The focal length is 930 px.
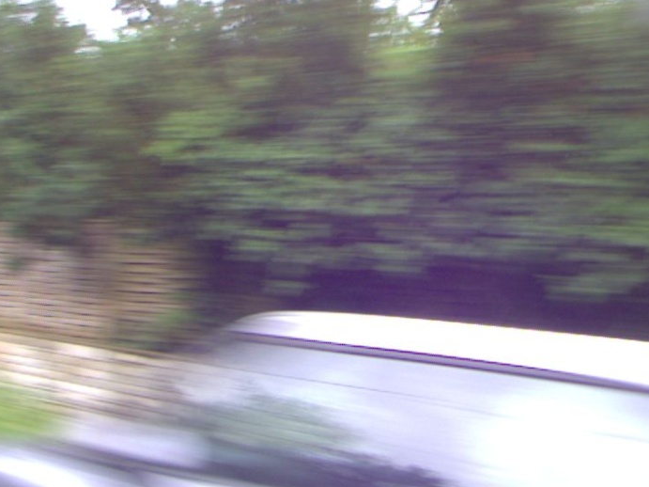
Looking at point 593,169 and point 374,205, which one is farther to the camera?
point 374,205

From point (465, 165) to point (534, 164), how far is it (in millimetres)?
652

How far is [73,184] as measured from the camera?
13498mm

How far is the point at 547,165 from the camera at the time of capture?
24.7 feet

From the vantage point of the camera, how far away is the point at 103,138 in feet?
31.6

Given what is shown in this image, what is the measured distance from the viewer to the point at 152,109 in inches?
401

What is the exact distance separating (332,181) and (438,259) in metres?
1.31

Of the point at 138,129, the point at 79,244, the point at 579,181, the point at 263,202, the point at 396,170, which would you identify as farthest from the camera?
the point at 79,244

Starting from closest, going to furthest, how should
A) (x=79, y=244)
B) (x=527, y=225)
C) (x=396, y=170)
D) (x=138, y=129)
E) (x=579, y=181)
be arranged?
(x=527, y=225) < (x=579, y=181) < (x=396, y=170) < (x=138, y=129) < (x=79, y=244)

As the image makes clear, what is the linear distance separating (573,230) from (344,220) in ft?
8.14

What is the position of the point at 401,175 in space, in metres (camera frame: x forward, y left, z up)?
(8.74, -0.73, 0.60)

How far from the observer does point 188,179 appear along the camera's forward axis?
1032cm

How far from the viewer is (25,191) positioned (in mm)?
12710

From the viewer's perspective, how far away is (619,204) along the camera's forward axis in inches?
287

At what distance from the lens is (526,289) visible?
863 centimetres

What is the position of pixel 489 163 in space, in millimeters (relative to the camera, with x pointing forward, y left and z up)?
(7793, -1390, 645)

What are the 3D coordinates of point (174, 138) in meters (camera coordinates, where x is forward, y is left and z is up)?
(10.20, 1.55, 1.03)

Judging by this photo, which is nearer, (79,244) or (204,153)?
(204,153)

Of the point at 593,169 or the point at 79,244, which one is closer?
the point at 593,169

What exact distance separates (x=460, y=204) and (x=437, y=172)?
386 millimetres

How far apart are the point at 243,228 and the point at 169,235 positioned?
1427mm

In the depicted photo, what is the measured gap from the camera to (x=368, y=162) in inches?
356

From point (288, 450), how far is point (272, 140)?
8.95 metres
